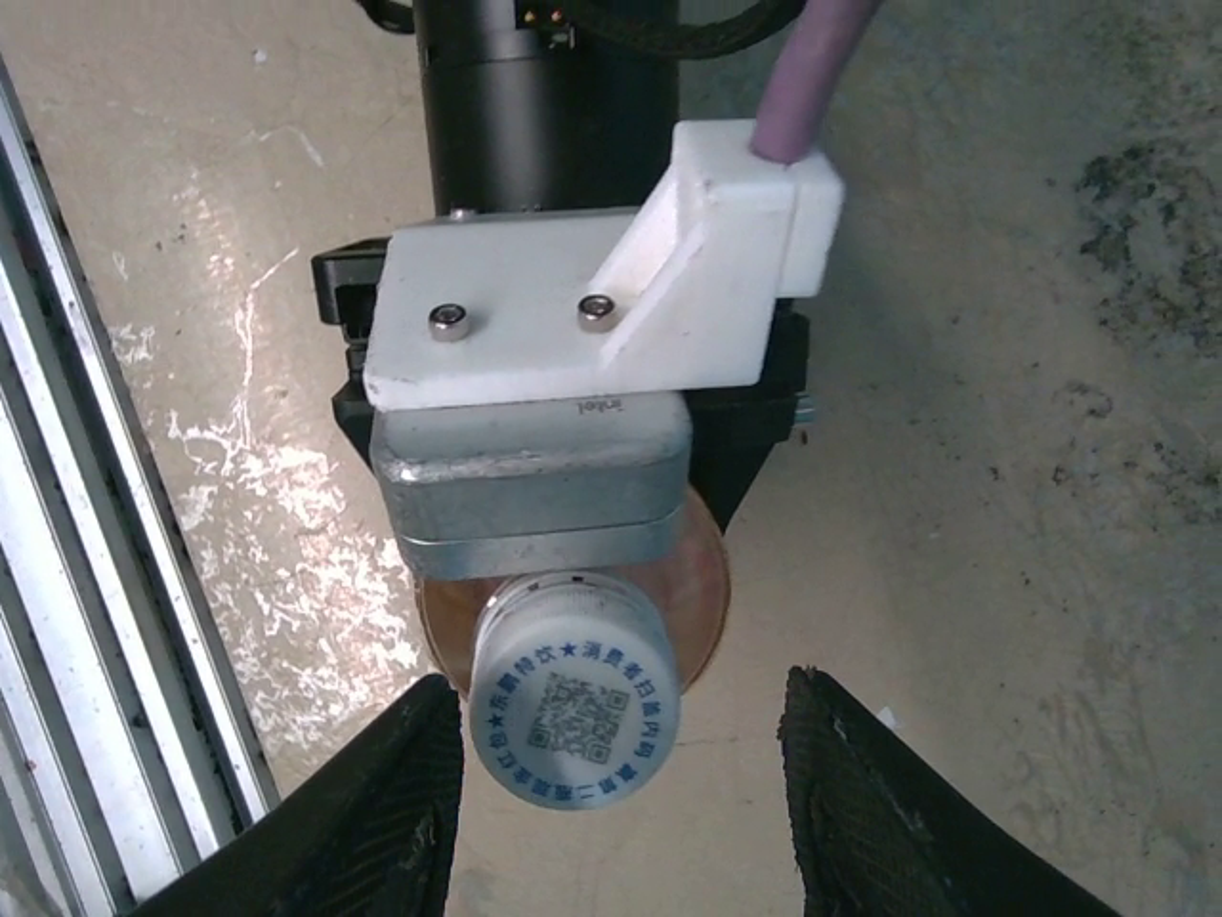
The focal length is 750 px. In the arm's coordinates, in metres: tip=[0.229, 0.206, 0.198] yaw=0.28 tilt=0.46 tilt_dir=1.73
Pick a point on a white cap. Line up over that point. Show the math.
White cap: pixel (575, 677)
Spot straight below the gripper: (621, 696)
Offset right in the image ≈ -0.005 m
Offset up in the image ≈ 0.003 m
Image right, in the arm's axes = (cos(yaw), sin(yaw)) = (cos(0.28), sin(0.28)) = (0.961, 0.276)
Image up, in the arm's axes = (-sin(yaw), cos(yaw)) = (-0.276, 0.961)
Move = offset right × image right + offset up × image up = -0.005 × (0.961, 0.276) + 0.003 × (-0.276, 0.961) = (-0.006, 0.002) m
Target = tip + move = (0.229, 0.206) + (-0.006, 0.002) = (0.223, 0.208) m
Distance to move = √((-0.006)² + 0.002²) = 0.006 m
Already lined up (within 0.02 m)? 0.006 < 0.02, so yes
